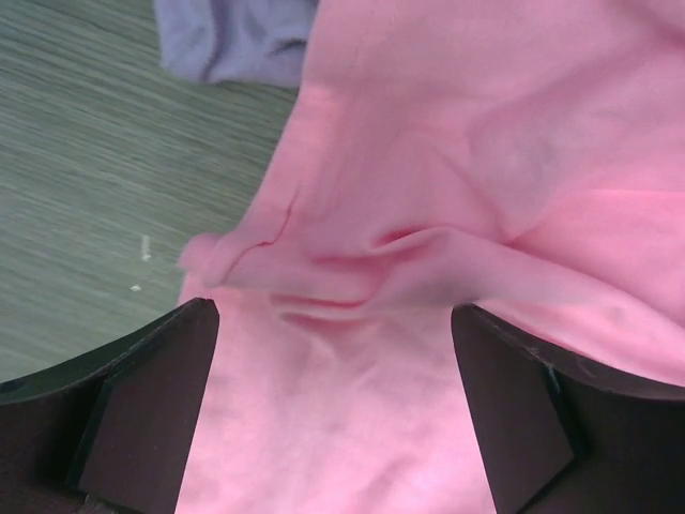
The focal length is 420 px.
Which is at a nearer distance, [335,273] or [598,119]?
[598,119]

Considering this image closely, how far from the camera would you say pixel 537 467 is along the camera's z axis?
0.086m

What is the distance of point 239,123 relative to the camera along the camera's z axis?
0.537 feet

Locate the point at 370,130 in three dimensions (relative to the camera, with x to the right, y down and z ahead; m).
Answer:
(0.010, -0.048, 0.156)

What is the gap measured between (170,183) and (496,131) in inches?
4.88

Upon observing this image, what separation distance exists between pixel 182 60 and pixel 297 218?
0.233 ft

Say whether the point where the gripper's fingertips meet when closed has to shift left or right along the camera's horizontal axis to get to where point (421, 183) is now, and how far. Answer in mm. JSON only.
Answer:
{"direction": "right", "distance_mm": 32}

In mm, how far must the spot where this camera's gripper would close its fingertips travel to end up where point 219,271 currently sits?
43

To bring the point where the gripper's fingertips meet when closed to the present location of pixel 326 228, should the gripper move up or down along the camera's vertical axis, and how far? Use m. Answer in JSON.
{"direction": "up", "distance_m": 0.030}

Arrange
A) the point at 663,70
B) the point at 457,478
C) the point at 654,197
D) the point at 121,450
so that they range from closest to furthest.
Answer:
1. the point at 121,450
2. the point at 663,70
3. the point at 654,197
4. the point at 457,478

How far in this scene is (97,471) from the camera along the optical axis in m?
0.076

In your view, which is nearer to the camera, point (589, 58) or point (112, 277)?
point (589, 58)

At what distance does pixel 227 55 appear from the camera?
5.92 inches

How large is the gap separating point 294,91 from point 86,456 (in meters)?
0.136

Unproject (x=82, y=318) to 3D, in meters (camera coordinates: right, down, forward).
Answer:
(-0.111, 0.025, 0.178)

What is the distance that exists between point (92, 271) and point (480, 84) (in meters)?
0.166

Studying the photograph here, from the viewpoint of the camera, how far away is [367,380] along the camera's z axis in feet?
0.576

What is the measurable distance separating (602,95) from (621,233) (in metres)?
0.067

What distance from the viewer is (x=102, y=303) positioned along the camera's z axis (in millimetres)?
177

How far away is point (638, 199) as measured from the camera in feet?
0.524

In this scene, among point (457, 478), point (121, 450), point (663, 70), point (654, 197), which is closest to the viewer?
point (121, 450)

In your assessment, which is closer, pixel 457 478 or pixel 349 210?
pixel 349 210

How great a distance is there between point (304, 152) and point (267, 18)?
0.047 metres

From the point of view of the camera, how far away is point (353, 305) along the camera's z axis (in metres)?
0.159

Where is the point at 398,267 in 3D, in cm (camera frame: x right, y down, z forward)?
(2.0, 0.3, 15.4)

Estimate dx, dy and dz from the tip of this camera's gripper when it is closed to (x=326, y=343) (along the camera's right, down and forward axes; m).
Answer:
(-0.003, 0.016, 0.023)

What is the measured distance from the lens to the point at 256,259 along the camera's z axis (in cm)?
15.2
